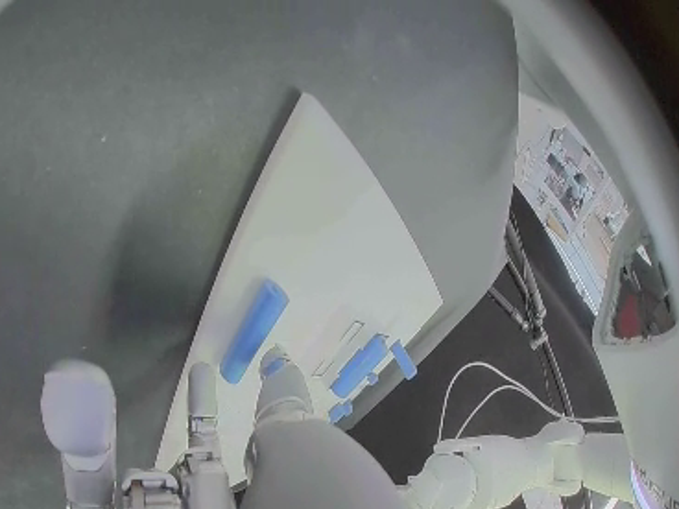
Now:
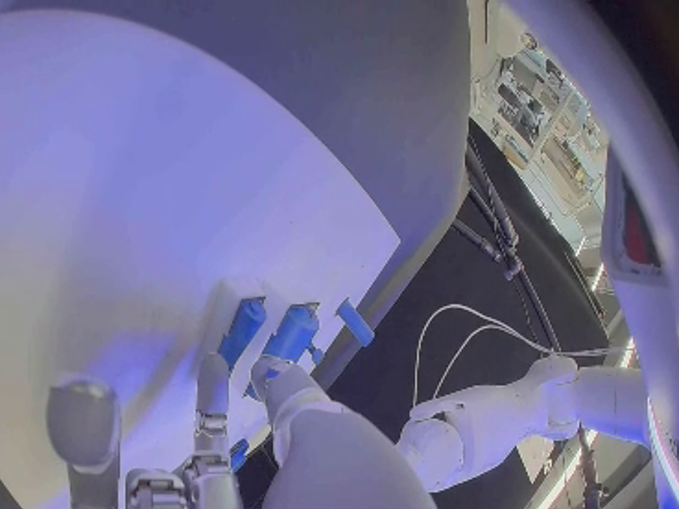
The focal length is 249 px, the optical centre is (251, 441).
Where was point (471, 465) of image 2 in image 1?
[482, 500]
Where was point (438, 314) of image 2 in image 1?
[467, 368]
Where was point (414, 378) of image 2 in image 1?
[440, 419]
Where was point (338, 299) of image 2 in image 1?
[393, 338]
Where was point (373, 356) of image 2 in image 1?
[405, 396]
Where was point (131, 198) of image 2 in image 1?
[338, 251]
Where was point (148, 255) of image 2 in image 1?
[329, 280]
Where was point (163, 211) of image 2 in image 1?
[344, 262]
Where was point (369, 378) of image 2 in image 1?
[399, 416]
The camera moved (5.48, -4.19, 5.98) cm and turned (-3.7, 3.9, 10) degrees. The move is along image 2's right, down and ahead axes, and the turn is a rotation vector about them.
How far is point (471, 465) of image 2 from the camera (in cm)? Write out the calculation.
Same point in image 1: (482, 500)
Lens distortion: too large to triangulate
Depth ≈ 26.5 cm
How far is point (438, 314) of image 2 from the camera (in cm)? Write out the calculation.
Same point in image 1: (467, 368)
Lens distortion: too large to triangulate
Depth ≈ 52.5 cm
